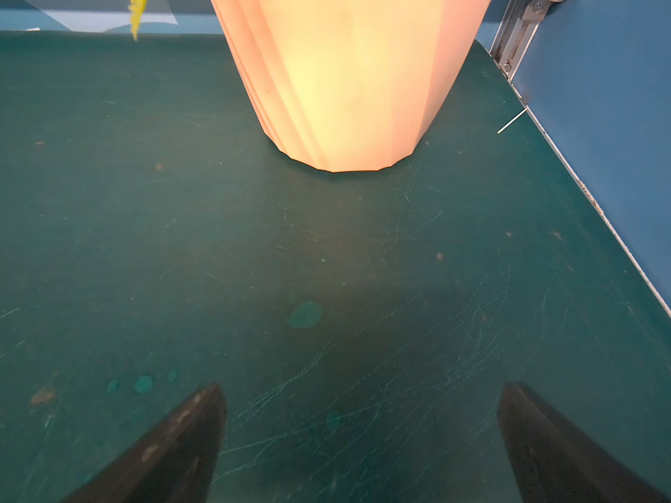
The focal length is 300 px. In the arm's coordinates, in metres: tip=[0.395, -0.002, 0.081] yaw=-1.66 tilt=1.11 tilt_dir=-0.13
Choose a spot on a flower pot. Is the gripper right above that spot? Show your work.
Flower pot: at (346, 77)
Going straight down, the gripper lands at: (349, 432)
Gap right in the picture ≈ -0.010 m
Gap up in the picture ≈ 0.153 m
Picture right, in the arm's axes = (cos(yaw), sin(yaw)) = (cos(-1.66), sin(-1.66)) = (-0.089, -0.996)
Picture up, in the arm's axes = (-sin(yaw), cos(yaw)) = (0.996, -0.089)
Move = gap right × picture right + gap up × picture up = -0.010 × (-0.089, -0.996) + 0.153 × (0.996, -0.089) = (0.153, -0.004) m
Goal = tip + move = (0.395, -0.002) + (0.153, -0.004) = (0.548, -0.006) m
Length of the move = √(0.153² + (-0.004)²) = 0.153 m
Lined up (within 0.02 m)? 0.153 ≥ 0.02, so no
